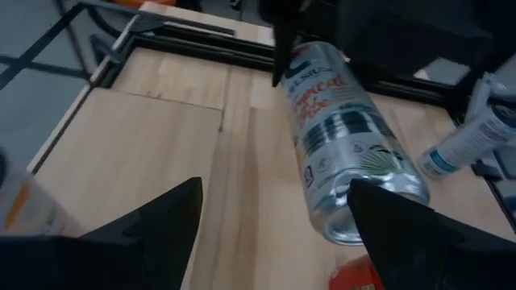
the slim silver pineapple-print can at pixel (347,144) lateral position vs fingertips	1.2 in right
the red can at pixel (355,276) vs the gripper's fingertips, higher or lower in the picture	lower
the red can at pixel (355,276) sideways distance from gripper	3.5 in right
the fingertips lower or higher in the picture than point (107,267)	higher
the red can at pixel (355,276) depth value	10.5 in
